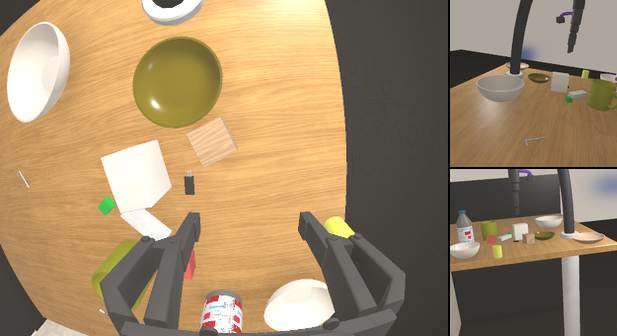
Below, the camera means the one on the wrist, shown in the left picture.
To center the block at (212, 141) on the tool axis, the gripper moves 35 mm to the left and 41 mm up.
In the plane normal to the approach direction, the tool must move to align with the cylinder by 131 mm to the right and 74 mm down.
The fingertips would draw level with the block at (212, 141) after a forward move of 110 mm.
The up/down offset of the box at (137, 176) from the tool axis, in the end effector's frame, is 9 mm up.
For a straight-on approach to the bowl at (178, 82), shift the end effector 84 mm to the left and 116 mm up.
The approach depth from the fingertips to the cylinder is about 115 mm.
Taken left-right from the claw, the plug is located 73 mm to the left.
